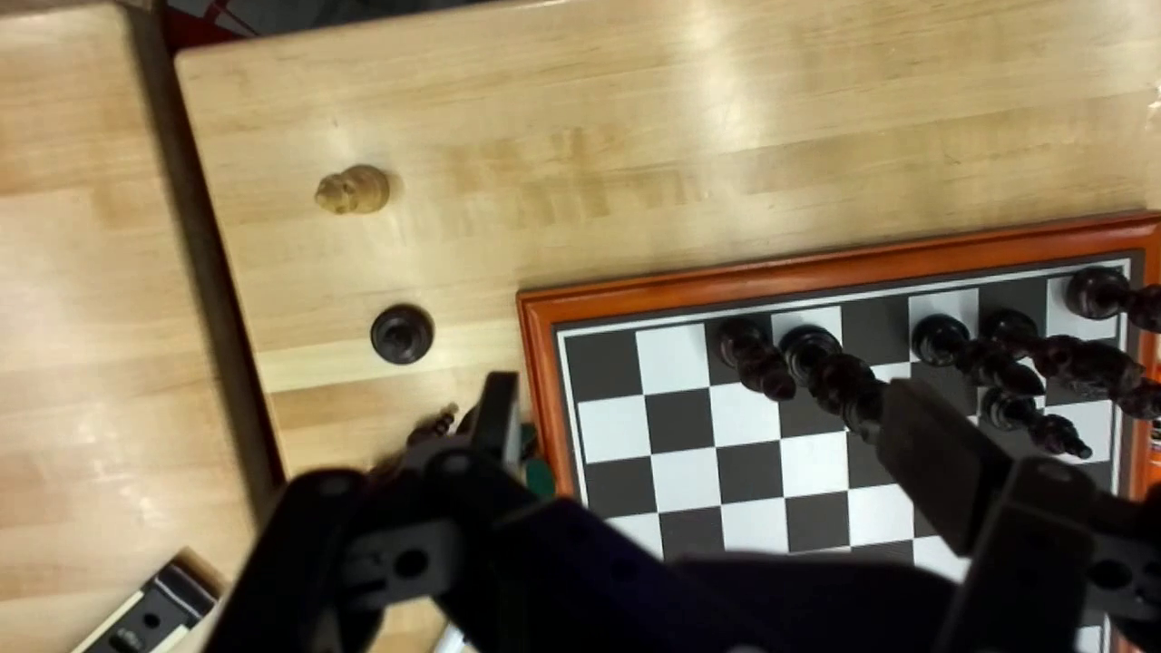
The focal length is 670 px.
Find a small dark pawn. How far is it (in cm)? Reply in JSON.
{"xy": [747, 352], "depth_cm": 35.8}
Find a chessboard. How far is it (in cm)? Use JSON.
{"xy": [719, 470], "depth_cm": 41.4}
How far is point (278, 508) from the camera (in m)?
0.101
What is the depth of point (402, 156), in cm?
38.5
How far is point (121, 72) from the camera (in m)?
0.373
